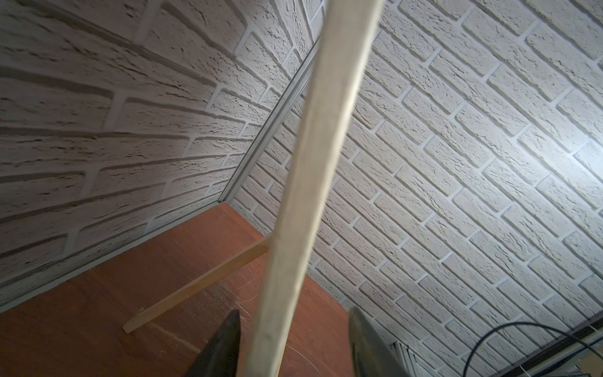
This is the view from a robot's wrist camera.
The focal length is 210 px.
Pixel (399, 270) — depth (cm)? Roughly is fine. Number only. 66
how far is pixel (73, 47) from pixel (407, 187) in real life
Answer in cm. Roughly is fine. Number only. 65
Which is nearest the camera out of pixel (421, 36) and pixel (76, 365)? pixel (76, 365)
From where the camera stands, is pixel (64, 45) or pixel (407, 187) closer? pixel (64, 45)
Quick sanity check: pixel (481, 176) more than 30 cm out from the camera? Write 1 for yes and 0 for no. 1
